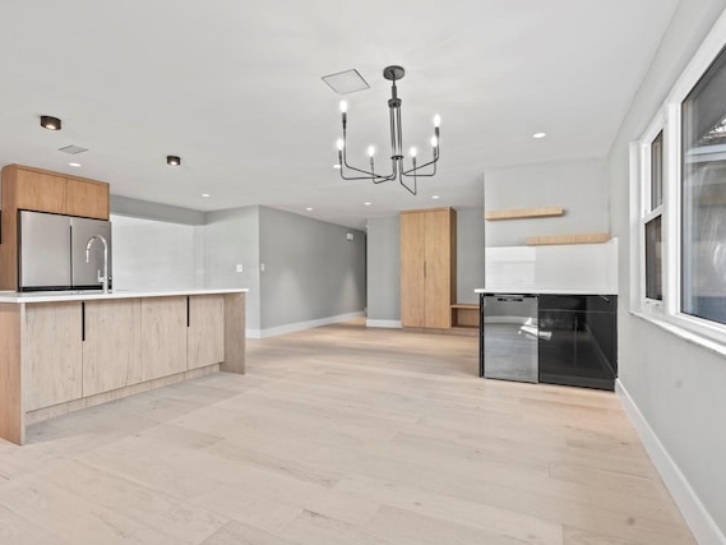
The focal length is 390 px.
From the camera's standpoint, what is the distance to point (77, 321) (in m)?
2.99

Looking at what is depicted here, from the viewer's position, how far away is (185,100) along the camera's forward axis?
9.58 ft

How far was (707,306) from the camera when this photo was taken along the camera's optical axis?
170 centimetres

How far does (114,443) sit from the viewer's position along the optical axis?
96.9 inches

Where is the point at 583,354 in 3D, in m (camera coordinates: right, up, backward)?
(2.04, -0.75, -3.58)

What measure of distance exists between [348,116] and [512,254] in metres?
2.60

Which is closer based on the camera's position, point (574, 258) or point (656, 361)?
point (656, 361)

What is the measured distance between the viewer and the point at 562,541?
4.94 feet

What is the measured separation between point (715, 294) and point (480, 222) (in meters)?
6.02

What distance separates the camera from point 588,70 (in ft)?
8.14

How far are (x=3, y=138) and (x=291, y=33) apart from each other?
3.31 m

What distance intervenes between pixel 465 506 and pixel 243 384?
8.58 ft

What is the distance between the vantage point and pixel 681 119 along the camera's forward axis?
2013 millimetres

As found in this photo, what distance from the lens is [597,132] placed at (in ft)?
11.4

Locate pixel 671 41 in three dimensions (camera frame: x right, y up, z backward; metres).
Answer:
(1.59, 1.19, -1.98)

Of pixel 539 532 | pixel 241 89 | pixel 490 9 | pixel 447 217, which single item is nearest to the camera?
pixel 539 532

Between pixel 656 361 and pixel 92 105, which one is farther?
pixel 92 105

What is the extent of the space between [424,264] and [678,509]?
5645mm

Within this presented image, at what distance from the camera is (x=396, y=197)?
6.29 m

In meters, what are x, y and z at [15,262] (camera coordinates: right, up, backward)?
(-3.92, 0.12, -4.55)

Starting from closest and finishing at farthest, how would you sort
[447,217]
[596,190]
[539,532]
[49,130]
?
1. [539,532]
2. [49,130]
3. [596,190]
4. [447,217]

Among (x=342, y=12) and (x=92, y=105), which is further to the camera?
(x=92, y=105)

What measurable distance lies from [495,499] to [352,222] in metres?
7.63
